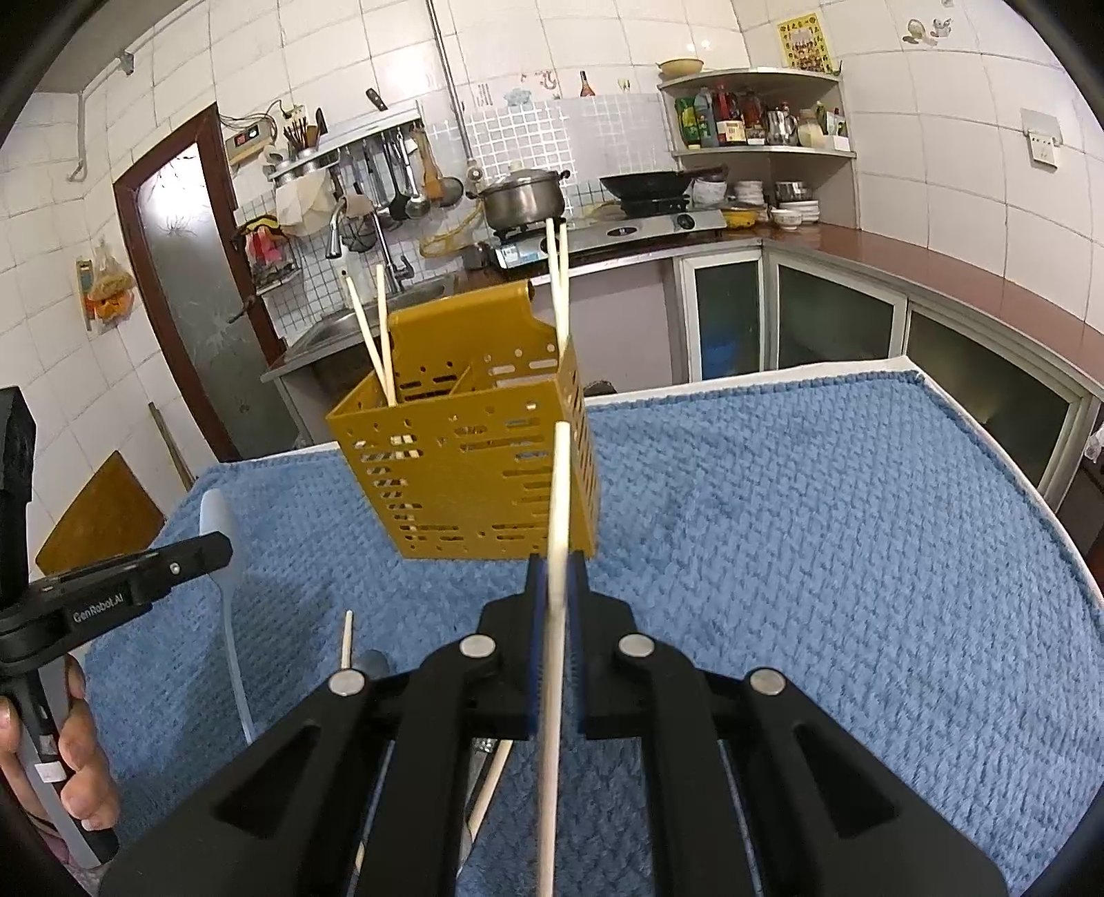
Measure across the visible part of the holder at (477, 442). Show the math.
Physical size ≈ 18.2 cm
Edges: (434, 301), (485, 559)
Apparent size = sqrt((485 - 434)^2 + (559 - 301)^2) = 263 px
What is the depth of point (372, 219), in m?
1.176
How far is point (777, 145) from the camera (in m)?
1.059
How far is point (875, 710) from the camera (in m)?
0.139
